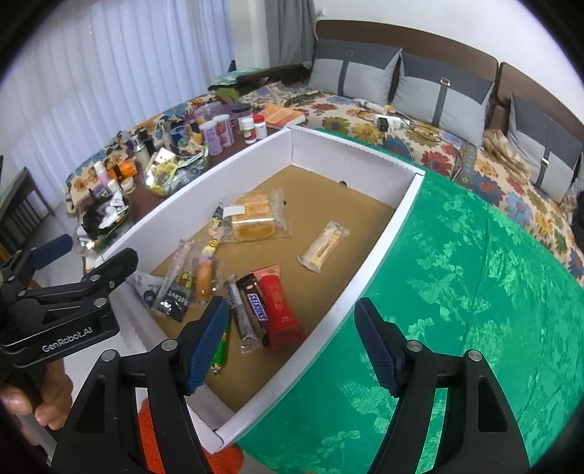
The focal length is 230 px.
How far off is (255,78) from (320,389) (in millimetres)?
1598

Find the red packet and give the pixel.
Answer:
(281, 310)

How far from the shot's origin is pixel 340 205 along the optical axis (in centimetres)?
41.8

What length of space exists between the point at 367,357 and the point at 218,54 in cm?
259.2

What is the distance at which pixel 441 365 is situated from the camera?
0.06 meters

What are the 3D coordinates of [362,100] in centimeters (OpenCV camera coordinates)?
(40.9, -78.5, 103.6)

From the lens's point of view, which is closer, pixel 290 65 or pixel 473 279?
pixel 473 279

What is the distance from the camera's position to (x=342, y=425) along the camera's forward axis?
198mm

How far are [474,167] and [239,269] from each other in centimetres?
96.3

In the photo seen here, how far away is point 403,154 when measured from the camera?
698 mm

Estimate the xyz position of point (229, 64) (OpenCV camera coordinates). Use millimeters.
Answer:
(-615, -1812, 1722)

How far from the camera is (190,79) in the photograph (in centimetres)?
163.8

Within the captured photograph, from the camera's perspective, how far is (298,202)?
431 millimetres

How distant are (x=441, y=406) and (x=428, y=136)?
1.03 meters

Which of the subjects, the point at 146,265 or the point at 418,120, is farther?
the point at 418,120

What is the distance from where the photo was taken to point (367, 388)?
0.738 feet

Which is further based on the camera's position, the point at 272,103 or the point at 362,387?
the point at 272,103

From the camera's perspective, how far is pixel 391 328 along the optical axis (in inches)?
3.35
